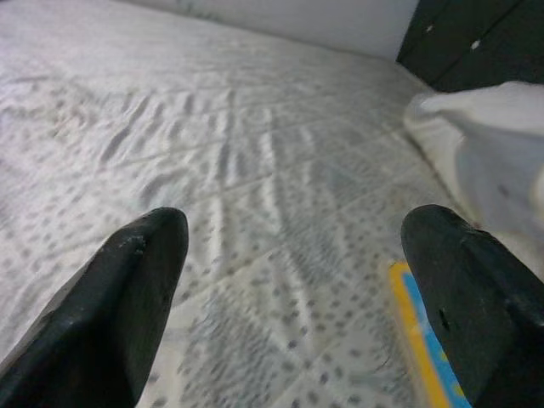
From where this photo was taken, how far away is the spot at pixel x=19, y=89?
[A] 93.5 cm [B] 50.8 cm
B
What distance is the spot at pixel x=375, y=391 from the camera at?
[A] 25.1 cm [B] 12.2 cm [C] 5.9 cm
A
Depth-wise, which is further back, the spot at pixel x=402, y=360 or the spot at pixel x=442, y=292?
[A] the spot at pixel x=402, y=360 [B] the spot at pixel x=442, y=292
A
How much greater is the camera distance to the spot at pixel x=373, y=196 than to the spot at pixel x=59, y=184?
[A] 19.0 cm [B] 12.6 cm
B
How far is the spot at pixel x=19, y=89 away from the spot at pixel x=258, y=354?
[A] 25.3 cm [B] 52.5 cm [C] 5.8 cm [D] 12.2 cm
B
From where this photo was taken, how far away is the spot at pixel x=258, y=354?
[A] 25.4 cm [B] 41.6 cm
A
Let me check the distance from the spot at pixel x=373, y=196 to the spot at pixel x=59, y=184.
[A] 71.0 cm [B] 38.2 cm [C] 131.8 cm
B
